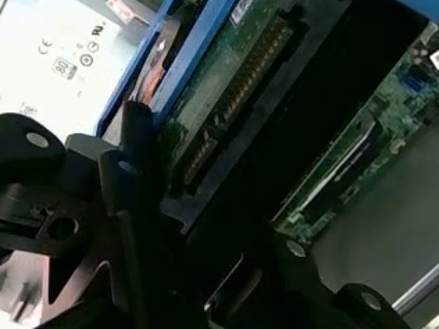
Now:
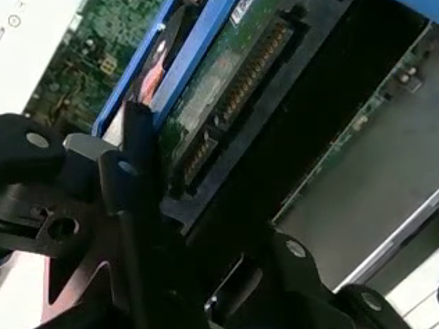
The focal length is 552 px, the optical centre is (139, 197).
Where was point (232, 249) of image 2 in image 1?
moved
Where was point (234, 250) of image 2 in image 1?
moved
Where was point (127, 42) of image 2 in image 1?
hidden
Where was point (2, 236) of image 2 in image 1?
on the gripper
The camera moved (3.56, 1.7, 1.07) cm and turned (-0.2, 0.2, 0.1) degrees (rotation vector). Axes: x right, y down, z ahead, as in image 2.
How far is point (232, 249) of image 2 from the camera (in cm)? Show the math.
Same point in image 1: it moved, so can't triangulate
Estimated depth ≈ 12.8 cm
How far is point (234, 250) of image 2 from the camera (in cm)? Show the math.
Same point in image 1: it moved, so can't triangulate
Estimated depth ≈ 12.9 cm
